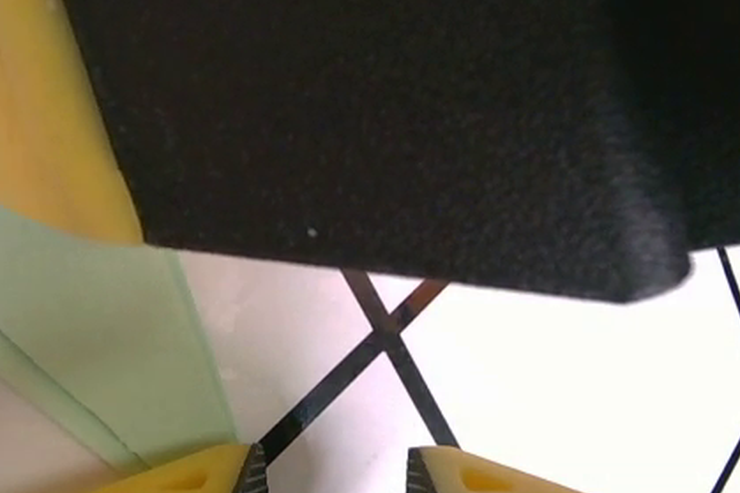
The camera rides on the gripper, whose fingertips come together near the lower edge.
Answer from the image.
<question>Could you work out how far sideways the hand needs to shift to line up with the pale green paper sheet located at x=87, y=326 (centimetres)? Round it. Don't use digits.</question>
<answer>three centimetres to the left</answer>
